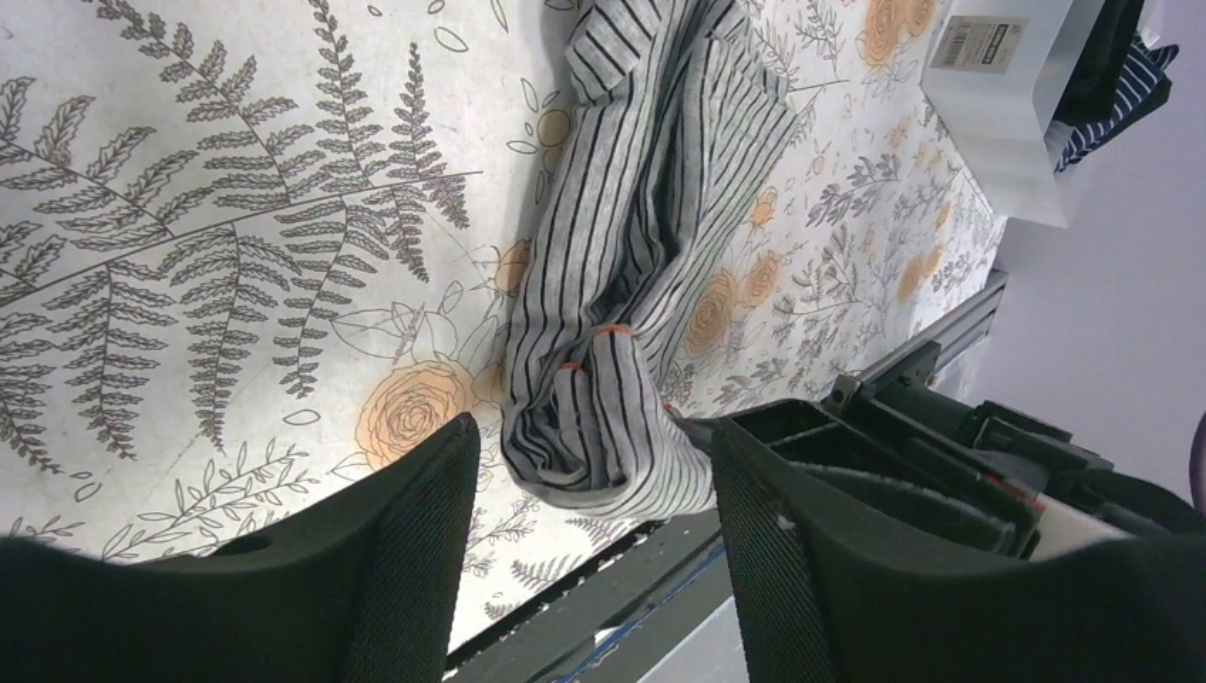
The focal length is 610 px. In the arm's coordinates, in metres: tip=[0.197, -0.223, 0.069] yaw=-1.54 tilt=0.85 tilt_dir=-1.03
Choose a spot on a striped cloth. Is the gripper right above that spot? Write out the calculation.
Striped cloth: at (684, 124)
Going straight down, the gripper lands at: (454, 340)
Gap right in the picture: about 0.076 m
Gap up in the picture: about 0.059 m
Picture right, in the arm's axes = (cos(yaw), sin(yaw)) = (cos(-1.54), sin(-1.54)) = (0.031, -1.000)
Picture up, in the arm's axes = (-sin(yaw), cos(yaw)) = (1.000, 0.031)
Move = gap right * picture right + gap up * picture up = 0.076 * (0.031, -1.000) + 0.059 * (1.000, 0.031) = (0.061, -0.074) m
Target = tip + move = (0.197, -0.223) + (0.061, -0.074) = (0.258, -0.297) m
Length of the move = sqrt(0.061^2 + (-0.074)^2) = 0.096 m
Lined up (within 0.02 m)? 0.096 >= 0.02, so no
